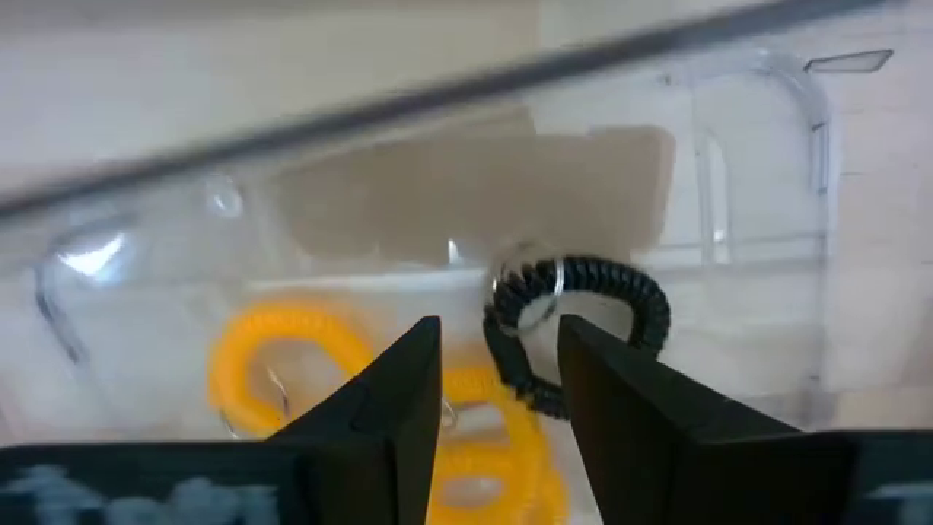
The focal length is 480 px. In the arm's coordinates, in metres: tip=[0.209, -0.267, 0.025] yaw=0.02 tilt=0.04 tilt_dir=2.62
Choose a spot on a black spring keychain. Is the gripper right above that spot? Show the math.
Black spring keychain: at (601, 276)
Going straight down, the gripper lands at: (504, 289)
Gap right in the image ≈ 0.027 m
Gap up in the image ≈ 0.004 m
Image right, in the arm's axes = (cos(yaw), sin(yaw)) = (cos(0.02), sin(0.02)) = (1.000, 0.020)
Image up, in the arm's axes = (-sin(yaw), cos(yaw)) = (-0.020, 1.000)
Move = gap right × image right + gap up × image up = 0.027 × (1.000, 0.020) + 0.004 × (-0.020, 1.000) = (0.027, 0.005) m
Goal = tip + move = (0.209, -0.267) + (0.027, 0.005) = (0.236, -0.262) m
Distance to move = √(0.027² + 0.005²) = 0.027 m
Lined up (within 0.02 m)? 0.027 ≥ 0.02, so no
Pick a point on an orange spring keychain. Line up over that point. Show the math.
Orange spring keychain: at (513, 464)
Going straight down, the gripper lands at: (504, 289)
Gap right in the image ≈ 0.005 m
Gap up in the image ≈ -0.064 m
Image right, in the arm's axes = (cos(yaw), sin(yaw)) = (cos(0.02), sin(0.02)) = (1.000, 0.020)
Image up, in the arm's axes = (-sin(yaw), cos(yaw)) = (-0.020, 1.000)
Move = gap right × image right + gap up × image up = 0.005 × (1.000, 0.020) + (-0.064) × (-0.020, 1.000) = (0.006, -0.064) m
Goal = tip + move = (0.209, -0.267) + (0.006, -0.064) = (0.215, -0.331) m
Distance to move = √(0.006² + (-0.064)²) = 0.064 m
Lined up already (within 0.02 m)? 0.064 ≥ 0.02, so no
